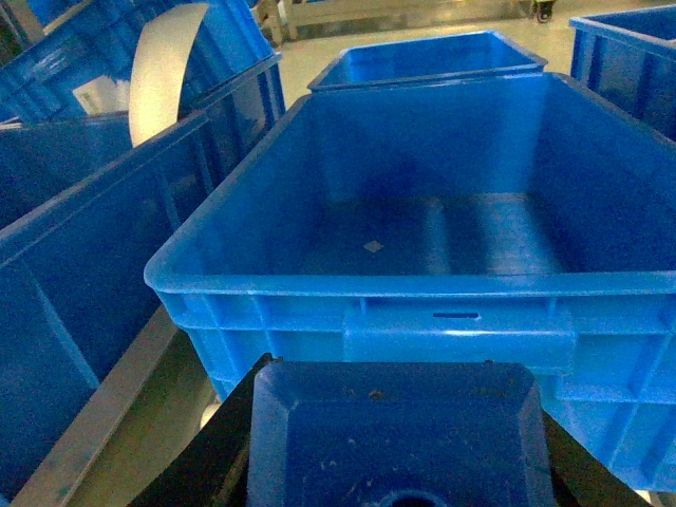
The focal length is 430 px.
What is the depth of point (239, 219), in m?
0.321
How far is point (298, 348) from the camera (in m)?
0.226
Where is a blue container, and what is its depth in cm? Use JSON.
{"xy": [482, 53], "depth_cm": 85.4}
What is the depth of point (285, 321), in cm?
21.2
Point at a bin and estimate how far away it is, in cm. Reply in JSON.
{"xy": [477, 219], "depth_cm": 54.1}
